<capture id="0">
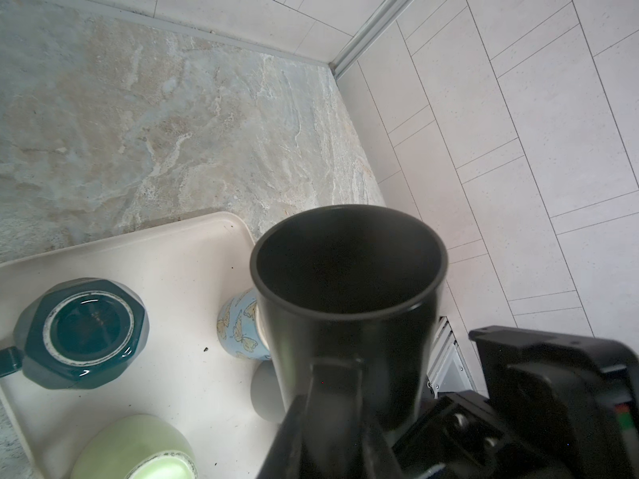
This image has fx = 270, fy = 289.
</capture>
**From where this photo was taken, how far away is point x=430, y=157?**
69.3 cm

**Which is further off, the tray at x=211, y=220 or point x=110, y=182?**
the tray at x=211, y=220

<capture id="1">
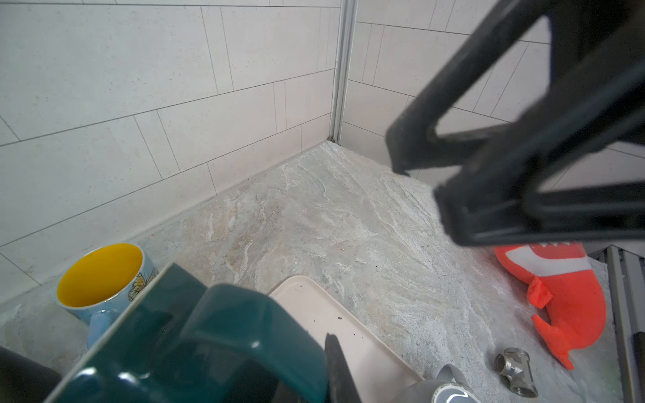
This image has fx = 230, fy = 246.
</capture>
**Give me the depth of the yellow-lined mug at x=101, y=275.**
28.7 cm

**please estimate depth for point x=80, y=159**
35.9 cm

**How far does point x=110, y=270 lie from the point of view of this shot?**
29.5 cm

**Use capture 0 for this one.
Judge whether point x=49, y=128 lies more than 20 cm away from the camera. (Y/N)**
Y

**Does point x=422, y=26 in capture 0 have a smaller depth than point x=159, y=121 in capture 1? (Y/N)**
N

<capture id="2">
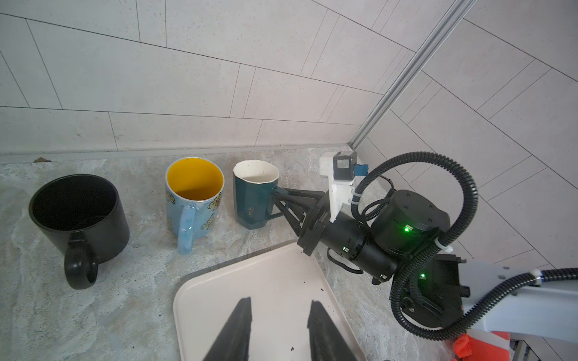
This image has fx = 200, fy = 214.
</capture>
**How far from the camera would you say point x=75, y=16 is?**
27.5 cm

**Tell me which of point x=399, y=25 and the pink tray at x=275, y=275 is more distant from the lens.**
point x=399, y=25

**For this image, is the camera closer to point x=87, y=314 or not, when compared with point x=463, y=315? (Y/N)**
N

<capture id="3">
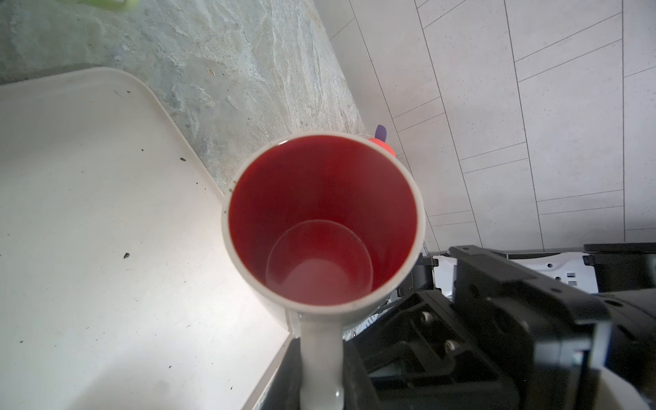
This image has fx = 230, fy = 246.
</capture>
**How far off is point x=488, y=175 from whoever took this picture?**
58.5 cm

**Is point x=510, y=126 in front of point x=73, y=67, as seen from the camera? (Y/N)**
N

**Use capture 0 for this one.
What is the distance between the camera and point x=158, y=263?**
32.2 cm

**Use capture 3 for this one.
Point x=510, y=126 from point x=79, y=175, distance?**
73.6 cm

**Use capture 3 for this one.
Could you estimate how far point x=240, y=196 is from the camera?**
10.4 cm

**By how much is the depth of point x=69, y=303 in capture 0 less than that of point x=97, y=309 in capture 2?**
9.1 cm

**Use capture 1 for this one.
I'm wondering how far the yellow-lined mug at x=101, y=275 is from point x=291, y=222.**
30.7 cm

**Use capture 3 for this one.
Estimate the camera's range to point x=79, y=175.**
21.1 cm

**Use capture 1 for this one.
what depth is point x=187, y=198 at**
52.3 cm

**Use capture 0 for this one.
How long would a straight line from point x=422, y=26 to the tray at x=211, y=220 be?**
63.1 cm

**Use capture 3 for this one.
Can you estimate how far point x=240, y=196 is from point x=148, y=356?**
23.3 cm

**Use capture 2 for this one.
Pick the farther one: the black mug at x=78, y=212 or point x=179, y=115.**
point x=179, y=115

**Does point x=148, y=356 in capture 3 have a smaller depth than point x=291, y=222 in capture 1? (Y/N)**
Y

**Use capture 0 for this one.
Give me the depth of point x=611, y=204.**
51.1 cm

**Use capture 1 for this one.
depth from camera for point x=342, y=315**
34.9 cm

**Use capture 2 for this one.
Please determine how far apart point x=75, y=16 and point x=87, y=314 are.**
37.4 cm

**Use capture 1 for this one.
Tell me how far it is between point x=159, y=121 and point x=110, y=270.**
26.1 cm

